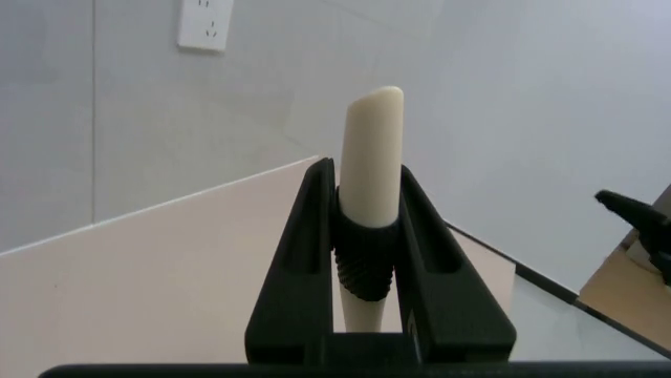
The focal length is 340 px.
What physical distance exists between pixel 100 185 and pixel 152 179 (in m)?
0.081

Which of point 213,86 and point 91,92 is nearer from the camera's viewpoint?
point 91,92

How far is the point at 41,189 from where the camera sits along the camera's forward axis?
42.2 cm

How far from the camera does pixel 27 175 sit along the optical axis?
40.1 cm

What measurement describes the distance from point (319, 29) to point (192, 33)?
12.45 inches

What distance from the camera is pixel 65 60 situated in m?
0.374

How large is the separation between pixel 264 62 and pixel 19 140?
387 mm

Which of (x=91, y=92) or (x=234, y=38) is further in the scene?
(x=234, y=38)

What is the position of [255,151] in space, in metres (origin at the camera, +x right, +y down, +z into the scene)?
(-0.172, -0.090, 0.749)

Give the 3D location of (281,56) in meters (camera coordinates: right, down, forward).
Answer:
(-0.102, -0.267, 0.667)

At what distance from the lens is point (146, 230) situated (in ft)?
1.867

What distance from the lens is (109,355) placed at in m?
0.393

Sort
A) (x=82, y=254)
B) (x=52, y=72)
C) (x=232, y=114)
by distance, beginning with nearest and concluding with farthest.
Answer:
(x=52, y=72)
(x=82, y=254)
(x=232, y=114)

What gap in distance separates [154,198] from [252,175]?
25.4 cm

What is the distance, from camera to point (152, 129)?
51.0 centimetres

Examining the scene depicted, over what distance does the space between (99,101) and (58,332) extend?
27.9cm

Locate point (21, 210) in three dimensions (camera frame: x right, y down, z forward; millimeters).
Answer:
(-383, 21, 416)

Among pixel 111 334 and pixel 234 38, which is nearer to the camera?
pixel 111 334

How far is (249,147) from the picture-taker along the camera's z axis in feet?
2.370

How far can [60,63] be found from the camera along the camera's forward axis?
37.1cm

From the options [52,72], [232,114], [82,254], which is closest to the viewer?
[52,72]

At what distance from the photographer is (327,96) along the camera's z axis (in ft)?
2.863

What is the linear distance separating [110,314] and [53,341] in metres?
0.059
